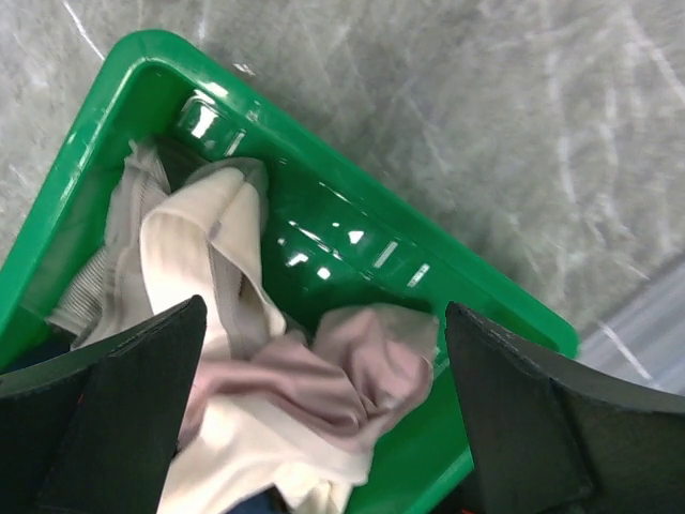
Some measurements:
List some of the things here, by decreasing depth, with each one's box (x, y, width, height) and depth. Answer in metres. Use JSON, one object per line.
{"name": "green plastic tray", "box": [0, 31, 578, 483], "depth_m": 0.237}
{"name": "pink cloth", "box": [180, 304, 258, 149], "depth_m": 0.220}
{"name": "gray cloth", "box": [47, 141, 221, 208], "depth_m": 0.205}
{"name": "cream cloth", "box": [140, 167, 146, 193], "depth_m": 0.177}

